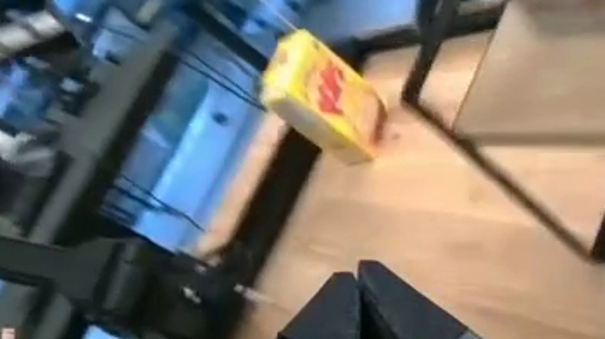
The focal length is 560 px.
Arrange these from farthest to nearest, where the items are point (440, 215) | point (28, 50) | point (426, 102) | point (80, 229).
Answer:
point (80, 229), point (426, 102), point (440, 215), point (28, 50)

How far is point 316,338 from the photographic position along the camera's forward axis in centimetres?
7.1

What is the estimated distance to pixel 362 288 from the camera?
0.090m

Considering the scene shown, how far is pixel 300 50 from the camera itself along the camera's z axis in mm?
524

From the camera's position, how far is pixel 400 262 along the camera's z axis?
46.0 centimetres

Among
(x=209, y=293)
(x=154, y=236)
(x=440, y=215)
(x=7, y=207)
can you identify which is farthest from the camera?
(x=154, y=236)

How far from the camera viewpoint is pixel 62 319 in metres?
0.862

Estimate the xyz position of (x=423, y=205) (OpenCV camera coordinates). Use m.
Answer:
(0.102, 0.031, 0.474)

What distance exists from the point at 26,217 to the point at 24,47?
690 millimetres

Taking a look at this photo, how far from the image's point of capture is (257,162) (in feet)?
2.493

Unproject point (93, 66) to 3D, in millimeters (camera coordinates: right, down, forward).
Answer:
(-478, -236, 1288)

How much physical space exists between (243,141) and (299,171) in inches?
92.79

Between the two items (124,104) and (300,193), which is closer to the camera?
(300,193)

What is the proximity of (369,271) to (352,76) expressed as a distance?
1.570 ft

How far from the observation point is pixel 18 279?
21.34 inches

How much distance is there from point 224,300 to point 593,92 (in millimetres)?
455

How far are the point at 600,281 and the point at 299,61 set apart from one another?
312mm

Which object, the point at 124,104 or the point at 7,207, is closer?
the point at 7,207

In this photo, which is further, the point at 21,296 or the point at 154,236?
the point at 154,236

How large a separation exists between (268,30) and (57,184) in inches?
102.49

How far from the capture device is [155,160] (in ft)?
11.524

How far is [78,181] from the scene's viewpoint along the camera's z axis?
2.918 feet

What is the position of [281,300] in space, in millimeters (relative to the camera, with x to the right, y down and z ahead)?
(-21, 132, 560)
